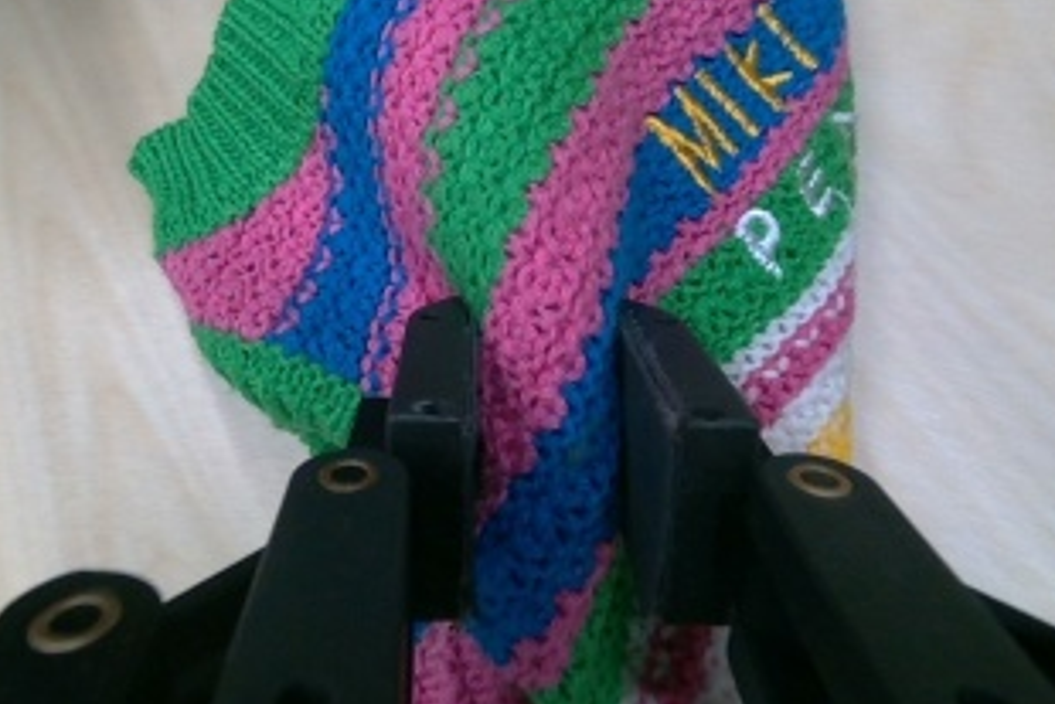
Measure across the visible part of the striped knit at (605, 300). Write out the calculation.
Actual span ≈ 10.3 cm
Edge pixels: (185, 300), (852, 300)
Span in pixels = 852 - 185 = 667 px
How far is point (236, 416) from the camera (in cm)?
14.7
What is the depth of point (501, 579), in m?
0.08
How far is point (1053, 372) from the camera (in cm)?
12.1
